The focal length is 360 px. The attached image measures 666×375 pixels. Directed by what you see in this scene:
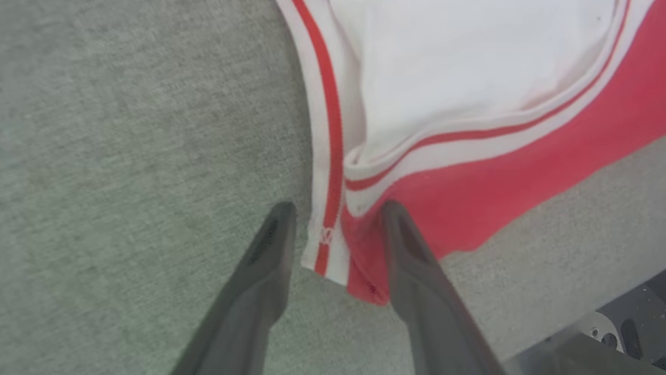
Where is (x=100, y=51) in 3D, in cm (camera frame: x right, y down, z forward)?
(-6.8, -4.0, 10.7)

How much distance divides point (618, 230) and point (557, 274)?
0.036 m

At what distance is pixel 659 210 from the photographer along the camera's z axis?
6.15 inches

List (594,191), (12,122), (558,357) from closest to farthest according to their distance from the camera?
1. (12,122)
2. (594,191)
3. (558,357)

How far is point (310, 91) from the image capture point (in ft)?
0.377

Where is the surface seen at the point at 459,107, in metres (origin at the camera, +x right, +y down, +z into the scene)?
(0.042, -0.027, 0.116)

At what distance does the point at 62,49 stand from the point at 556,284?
20.2cm

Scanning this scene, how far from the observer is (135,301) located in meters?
0.116

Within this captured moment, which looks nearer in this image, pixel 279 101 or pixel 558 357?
pixel 279 101

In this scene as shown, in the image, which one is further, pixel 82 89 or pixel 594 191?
pixel 594 191

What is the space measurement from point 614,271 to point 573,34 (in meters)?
0.111

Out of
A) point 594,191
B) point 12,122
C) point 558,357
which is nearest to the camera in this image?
point 12,122

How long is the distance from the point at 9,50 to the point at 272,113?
0.076m

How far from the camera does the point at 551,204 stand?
0.464 feet

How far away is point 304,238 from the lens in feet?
0.407

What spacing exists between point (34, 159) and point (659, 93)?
0.229 meters

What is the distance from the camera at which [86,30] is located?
106mm

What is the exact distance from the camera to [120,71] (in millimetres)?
108

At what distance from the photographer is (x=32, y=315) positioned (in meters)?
0.112

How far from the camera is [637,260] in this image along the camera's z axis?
16.1 centimetres

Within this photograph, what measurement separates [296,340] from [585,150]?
0.136 metres

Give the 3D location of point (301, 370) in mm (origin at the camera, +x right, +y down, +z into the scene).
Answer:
(-11, 67, 132)

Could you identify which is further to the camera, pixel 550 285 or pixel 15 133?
pixel 550 285
